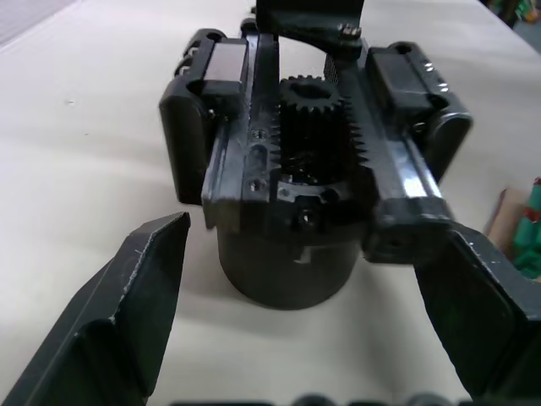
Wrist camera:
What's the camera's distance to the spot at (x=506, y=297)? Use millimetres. Close to 60 mm.
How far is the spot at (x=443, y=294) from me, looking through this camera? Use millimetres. Close to 80 mm.
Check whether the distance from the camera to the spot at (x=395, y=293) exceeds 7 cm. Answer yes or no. Yes
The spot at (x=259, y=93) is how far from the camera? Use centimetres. Estimated at 7.6 cm.
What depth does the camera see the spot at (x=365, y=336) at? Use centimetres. Around 9.4 cm.
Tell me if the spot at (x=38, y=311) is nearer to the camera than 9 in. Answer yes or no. Yes
